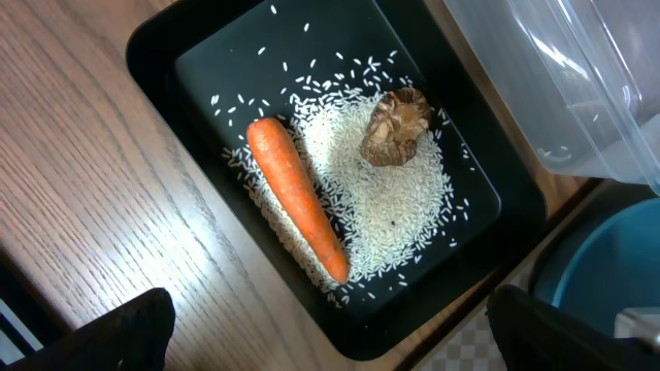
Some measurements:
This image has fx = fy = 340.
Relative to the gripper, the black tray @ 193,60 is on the left.
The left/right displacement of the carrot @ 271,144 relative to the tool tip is 41 mm to the left.
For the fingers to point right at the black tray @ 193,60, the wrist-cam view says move up.
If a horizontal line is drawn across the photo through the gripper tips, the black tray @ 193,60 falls above it.
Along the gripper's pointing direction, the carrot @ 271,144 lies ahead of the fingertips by 145 mm.
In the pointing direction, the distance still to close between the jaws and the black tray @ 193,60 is 191 mm.
